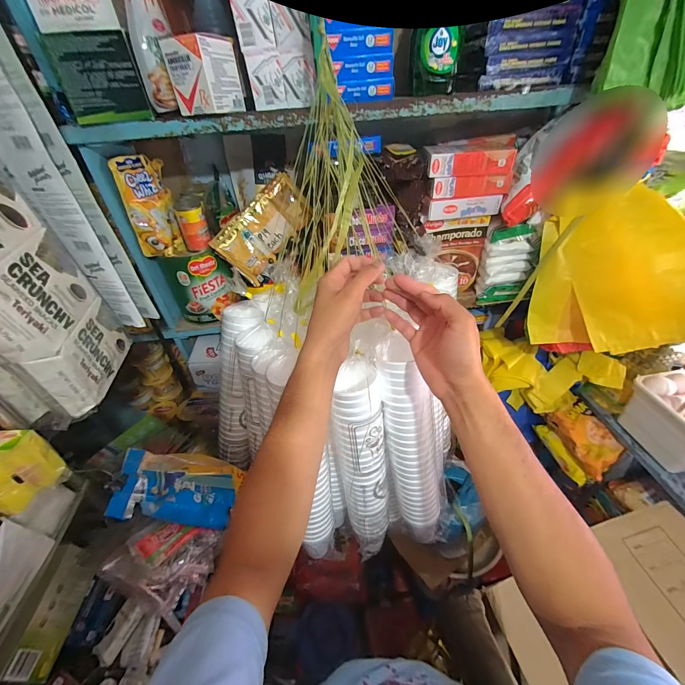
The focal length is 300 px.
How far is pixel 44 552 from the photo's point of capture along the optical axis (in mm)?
370

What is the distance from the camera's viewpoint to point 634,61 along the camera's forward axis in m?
0.423

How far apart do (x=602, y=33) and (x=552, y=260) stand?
1.133ft

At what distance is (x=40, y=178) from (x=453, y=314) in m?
0.481

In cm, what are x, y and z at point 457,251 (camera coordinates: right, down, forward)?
(26.5, -20.9, 70.0)

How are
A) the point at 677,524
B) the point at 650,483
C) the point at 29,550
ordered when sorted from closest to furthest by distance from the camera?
the point at 29,550 → the point at 677,524 → the point at 650,483

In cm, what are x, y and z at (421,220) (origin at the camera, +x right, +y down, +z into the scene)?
(16.8, -25.9, 64.8)

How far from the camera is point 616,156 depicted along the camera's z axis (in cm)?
50.6

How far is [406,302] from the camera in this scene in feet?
1.262

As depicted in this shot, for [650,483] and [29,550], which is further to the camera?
[650,483]

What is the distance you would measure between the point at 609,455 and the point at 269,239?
95.8cm

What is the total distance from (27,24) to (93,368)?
46.4 centimetres

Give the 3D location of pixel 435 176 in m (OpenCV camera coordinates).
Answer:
(0.177, -0.315, 0.578)

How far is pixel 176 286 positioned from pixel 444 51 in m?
0.671

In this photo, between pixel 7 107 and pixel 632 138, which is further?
pixel 632 138

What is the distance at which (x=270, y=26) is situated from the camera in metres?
0.453

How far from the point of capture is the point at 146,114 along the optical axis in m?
0.465

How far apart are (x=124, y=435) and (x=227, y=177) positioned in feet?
1.980

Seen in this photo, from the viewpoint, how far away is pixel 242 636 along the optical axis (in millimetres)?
240

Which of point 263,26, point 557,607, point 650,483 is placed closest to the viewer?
point 557,607

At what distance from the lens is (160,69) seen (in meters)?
0.435

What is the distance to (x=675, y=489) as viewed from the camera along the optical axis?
64.0 centimetres

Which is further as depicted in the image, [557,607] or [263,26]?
[263,26]
